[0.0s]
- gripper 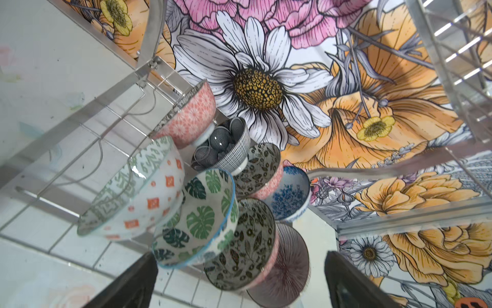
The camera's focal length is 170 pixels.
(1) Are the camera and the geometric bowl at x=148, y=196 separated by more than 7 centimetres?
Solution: yes
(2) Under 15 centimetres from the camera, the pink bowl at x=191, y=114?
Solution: no
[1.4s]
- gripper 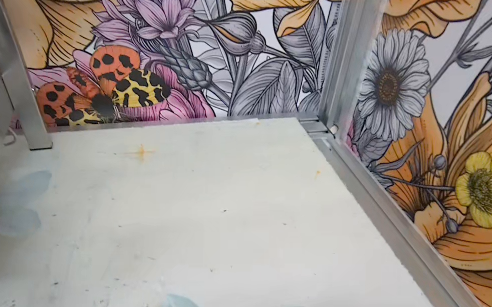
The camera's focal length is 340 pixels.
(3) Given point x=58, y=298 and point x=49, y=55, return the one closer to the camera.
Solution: point x=58, y=298
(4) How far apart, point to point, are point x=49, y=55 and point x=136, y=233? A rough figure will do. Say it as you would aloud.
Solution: twenty-three centimetres
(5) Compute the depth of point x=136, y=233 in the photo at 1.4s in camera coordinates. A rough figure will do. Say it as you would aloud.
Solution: twenty-eight centimetres
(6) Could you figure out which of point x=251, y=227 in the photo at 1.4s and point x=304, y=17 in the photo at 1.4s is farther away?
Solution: point x=304, y=17 in the photo at 1.4s
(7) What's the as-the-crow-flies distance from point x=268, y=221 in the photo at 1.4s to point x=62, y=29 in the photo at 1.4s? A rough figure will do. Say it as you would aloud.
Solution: twenty-nine centimetres
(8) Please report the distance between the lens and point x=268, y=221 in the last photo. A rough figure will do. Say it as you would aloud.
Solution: thirty centimetres
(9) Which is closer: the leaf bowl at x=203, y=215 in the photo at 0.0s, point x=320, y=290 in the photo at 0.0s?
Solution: the leaf bowl at x=203, y=215 in the photo at 0.0s
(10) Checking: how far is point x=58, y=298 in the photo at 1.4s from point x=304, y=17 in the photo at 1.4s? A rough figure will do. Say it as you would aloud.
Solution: thirty-nine centimetres
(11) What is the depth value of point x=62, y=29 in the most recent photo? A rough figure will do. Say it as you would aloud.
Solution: thirty-eight centimetres
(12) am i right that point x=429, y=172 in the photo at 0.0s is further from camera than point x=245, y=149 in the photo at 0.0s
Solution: yes
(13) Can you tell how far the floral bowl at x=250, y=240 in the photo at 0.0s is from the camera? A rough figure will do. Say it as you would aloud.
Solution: twenty-eight centimetres
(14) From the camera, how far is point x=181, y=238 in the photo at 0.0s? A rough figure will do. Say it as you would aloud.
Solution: twenty-three centimetres
